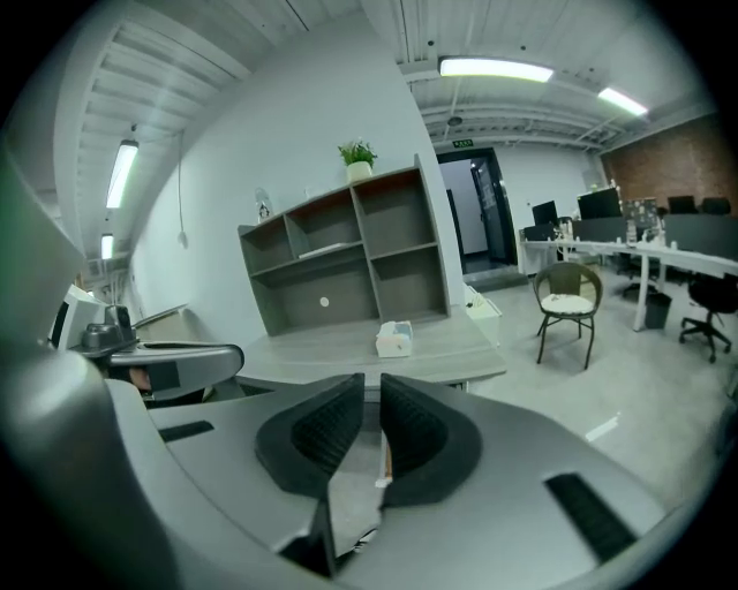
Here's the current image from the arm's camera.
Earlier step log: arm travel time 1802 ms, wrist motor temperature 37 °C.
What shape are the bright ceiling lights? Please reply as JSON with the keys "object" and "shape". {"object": "ceiling lights", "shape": "long rectangle"}
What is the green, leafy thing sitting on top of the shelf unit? It is a small potted plant.
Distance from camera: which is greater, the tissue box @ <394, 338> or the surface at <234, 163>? the surface at <234, 163>
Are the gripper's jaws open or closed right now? The gripper looks nearly closed, with only a narrow gap between its black fingertips.
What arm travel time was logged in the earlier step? The logged arm travel time was 1802 ms.
